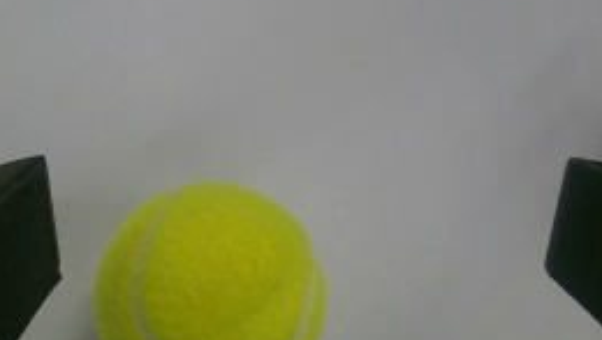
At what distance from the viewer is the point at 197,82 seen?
8.74 inches

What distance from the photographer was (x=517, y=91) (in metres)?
0.311

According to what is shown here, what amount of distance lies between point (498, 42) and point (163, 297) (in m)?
0.283

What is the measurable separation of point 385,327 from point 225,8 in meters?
0.167

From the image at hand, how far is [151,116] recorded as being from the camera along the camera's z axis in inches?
8.05

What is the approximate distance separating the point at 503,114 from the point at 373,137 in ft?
0.306

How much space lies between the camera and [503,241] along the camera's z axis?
252 mm

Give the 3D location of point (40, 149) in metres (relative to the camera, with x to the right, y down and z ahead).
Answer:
(-0.098, -0.008, 0.179)

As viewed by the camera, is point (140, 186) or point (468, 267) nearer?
point (140, 186)

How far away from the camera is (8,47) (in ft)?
0.629

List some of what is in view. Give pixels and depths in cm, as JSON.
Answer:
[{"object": "ball", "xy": [211, 299], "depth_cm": 11.8}]

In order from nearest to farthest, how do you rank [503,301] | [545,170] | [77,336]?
[77,336], [503,301], [545,170]

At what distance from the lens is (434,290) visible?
0.223 metres

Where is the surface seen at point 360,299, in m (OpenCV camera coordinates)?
(0.023, 0.052, 0.206)

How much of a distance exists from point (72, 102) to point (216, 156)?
62 millimetres

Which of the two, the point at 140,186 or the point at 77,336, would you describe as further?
the point at 140,186

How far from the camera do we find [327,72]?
10.10 inches

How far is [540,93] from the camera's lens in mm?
318
